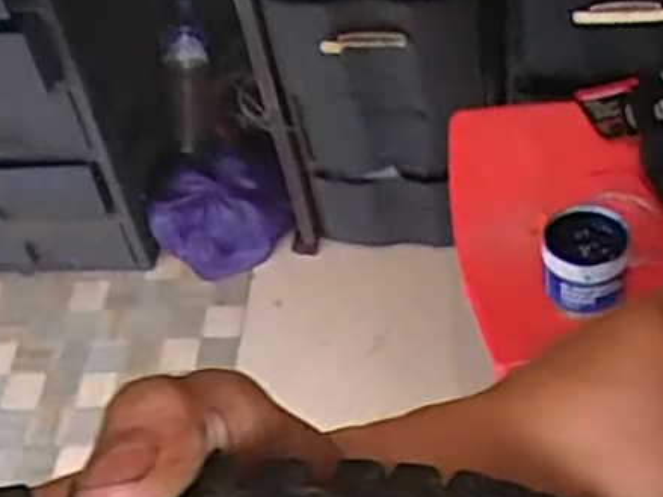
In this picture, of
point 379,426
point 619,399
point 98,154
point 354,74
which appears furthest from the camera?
point 98,154

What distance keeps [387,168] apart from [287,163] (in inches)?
6.46

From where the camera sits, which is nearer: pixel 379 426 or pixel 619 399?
pixel 379 426

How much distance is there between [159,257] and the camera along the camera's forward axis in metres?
1.834

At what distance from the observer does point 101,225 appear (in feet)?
5.796

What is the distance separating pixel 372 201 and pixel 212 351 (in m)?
0.374

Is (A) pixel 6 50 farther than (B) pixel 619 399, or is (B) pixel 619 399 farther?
(A) pixel 6 50

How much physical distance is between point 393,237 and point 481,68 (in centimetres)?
40.8

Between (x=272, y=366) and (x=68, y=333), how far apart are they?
374mm

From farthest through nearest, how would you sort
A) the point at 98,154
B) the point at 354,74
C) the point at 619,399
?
the point at 98,154, the point at 354,74, the point at 619,399

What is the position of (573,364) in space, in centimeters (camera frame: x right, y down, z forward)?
(9.6, 4.6, 38.8)

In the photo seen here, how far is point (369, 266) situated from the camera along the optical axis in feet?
5.816

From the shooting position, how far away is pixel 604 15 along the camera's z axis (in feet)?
4.297

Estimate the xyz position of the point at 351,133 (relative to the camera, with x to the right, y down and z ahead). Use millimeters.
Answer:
(32, -180, 1544)

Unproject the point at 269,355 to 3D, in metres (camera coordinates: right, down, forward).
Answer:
(-0.101, 0.178, 1.696)

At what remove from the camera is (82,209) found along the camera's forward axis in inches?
68.82

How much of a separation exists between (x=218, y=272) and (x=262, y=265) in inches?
3.10

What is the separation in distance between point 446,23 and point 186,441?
1.196 meters

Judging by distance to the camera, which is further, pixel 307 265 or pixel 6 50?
pixel 307 265

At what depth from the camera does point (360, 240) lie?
1.778 metres

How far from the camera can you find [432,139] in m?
1.561

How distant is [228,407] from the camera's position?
0.841 ft

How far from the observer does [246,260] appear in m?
1.825
